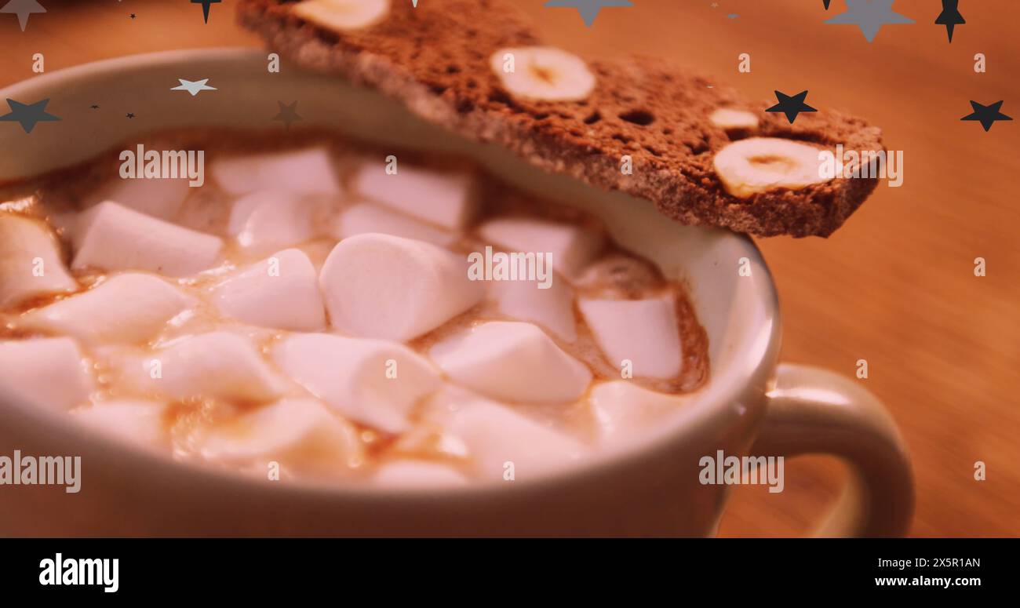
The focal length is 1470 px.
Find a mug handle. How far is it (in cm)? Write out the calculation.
Location: (847, 438)
Endpoints: (778, 367), (907, 529)
Size in pixels = sqrt((907 - 778)^2 + (529 - 367)^2) = 207 px
True size: about 2.2 cm
Depth = focal length * true size / size in pixels = 1470 * 2.2 / 207 = 15.6 cm
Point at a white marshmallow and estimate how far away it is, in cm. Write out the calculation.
Location: (112, 311)
Endpoints: (23, 325), (192, 299)
Size in pixels = sqrt((192 - 23)^2 + (325 - 299)^2) = 171 px
True size: about 1.9 cm
Depth = focal length * true size / size in pixels = 1470 * 1.9 / 171 = 16.3 cm
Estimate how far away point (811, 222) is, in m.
0.173
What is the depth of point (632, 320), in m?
0.176
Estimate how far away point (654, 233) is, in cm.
18.3
